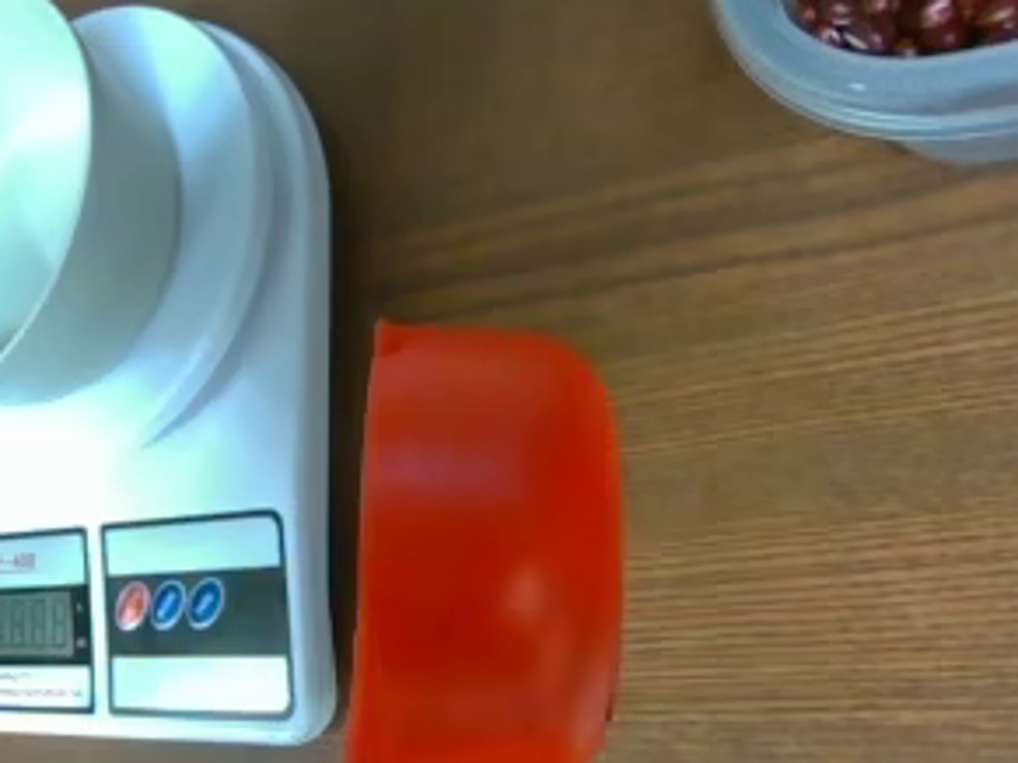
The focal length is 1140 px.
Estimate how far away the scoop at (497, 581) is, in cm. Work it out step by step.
Actual size: about 2.7 cm
Edge pixels: (360, 574), (619, 589)
Apparent size = sqrt((619 - 360)^2 + (589 - 574)^2) = 259 px
Distance = focal length * actual size / apparent size = 1140 * 2.7 / 259 = 11.9 cm
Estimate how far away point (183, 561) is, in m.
0.322
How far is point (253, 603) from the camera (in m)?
0.307
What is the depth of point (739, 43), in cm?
20.1
